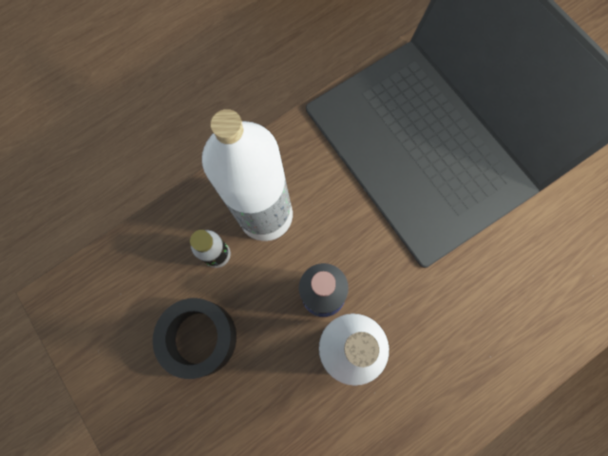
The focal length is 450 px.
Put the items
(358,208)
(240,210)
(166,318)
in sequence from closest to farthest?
(240,210) → (166,318) → (358,208)

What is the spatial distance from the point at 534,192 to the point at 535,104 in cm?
14.0

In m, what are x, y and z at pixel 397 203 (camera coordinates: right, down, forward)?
(0.149, -0.039, 0.720)

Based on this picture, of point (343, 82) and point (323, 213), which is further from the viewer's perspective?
point (343, 82)

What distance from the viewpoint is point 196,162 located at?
166.9 centimetres

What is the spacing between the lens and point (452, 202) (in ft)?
2.348

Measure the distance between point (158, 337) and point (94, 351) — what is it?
5.00 inches

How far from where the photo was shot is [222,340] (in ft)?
2.102

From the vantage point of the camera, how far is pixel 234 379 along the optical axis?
672 millimetres

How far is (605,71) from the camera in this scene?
0.554 m

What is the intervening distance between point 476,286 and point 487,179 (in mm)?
173

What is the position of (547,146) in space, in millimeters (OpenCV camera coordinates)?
(359, -120, 667)

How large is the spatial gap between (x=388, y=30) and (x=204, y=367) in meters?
1.579

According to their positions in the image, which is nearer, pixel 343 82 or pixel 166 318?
pixel 166 318

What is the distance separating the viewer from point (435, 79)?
2.541 ft

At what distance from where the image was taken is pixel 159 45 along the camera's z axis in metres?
1.809

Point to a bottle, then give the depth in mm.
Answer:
[323,290], 563 mm

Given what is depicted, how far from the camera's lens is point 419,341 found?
2.217ft
